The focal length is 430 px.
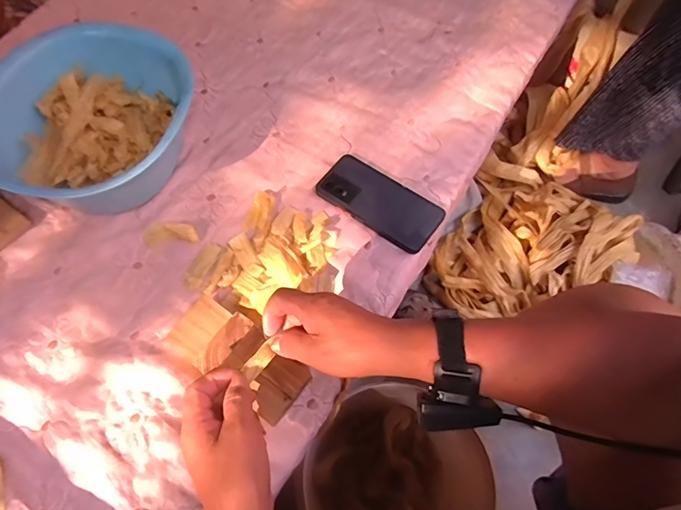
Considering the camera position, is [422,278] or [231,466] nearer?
[231,466]

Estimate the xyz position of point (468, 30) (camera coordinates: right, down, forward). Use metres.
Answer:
(0.205, -0.361, 0.745)

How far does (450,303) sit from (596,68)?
526 mm

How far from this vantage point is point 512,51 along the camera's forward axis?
72.2 centimetres

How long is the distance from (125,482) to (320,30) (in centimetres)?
71.0

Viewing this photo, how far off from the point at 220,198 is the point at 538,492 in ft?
1.838

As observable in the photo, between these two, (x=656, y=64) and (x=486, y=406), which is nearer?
(x=486, y=406)

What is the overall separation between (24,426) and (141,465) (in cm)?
14.3

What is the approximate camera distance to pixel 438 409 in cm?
37.4

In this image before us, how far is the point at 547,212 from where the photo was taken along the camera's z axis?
0.859 m

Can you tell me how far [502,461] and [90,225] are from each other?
800 millimetres

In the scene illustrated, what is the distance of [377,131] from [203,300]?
1.156ft

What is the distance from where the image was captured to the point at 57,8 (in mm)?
755

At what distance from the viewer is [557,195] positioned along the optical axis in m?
0.949

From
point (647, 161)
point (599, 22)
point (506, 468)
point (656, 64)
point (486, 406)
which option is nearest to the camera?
point (486, 406)

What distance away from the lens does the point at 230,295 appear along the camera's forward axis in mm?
526

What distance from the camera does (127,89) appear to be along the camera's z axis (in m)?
0.632

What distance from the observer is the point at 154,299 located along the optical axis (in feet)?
1.725

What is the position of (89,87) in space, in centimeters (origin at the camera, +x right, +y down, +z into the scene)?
(-34.8, -22.9, 59.5)

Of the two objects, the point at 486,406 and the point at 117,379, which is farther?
the point at 117,379

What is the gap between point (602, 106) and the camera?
80.4 centimetres

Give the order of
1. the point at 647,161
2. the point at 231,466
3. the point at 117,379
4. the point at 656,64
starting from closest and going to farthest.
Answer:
the point at 231,466, the point at 117,379, the point at 656,64, the point at 647,161

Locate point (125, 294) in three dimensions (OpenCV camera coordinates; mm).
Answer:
(-272, 51, 525)
